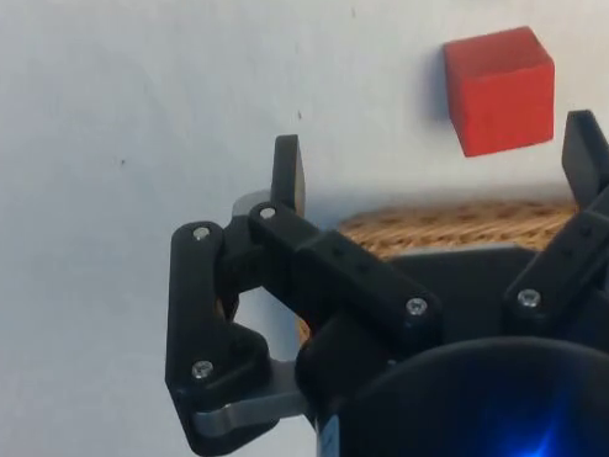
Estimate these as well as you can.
<question>Could you estimate how far the spot at [112, 90] is from the camera?</question>
<answer>0.443 m</answer>
<question>Now determine: the spot at [561, 185] or the red cube seen at [498, 91], which is farther from the camera?</question>
<answer>the spot at [561, 185]</answer>
<question>The spot at [35, 306] or the spot at [185, 139]: which one is farther away from the camera?</question>
<answer>the spot at [35, 306]</answer>
<question>What's the depth of the spot at [134, 128] in this frame?</question>
<answer>0.458 m</answer>
<question>Let me know the depth of the spot at [189, 52].</question>
<answer>0.430 m</answer>
